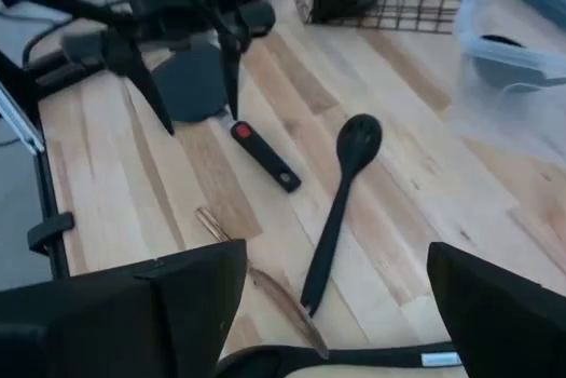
<question>How far should the hand move laterally to line up with the black utensil handle at 244,133?</question>
<answer>9.1cm left</answer>
<question>how should u move the fingers to reach the dark ladle at 500,73 (side, height, depth)</question>
<answer>16.9cm right / 4.9cm up / 24.4cm forward</answer>
<question>From the fingertips, how far forward (along the gripper axis) is the black utensil handle at 244,133?</question>
<answer>36.3cm</answer>
